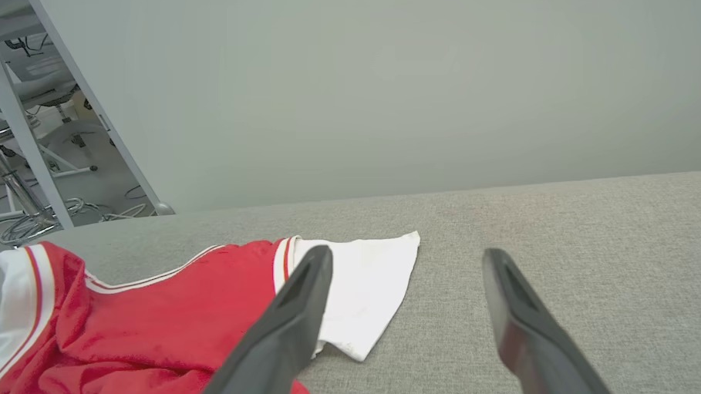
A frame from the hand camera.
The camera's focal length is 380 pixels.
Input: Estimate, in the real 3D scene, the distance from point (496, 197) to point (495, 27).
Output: 9.9 inches
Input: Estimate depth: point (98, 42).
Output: 28.7 inches
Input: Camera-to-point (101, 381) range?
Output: 9.4 inches
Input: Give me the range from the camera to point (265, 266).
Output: 13.3 inches
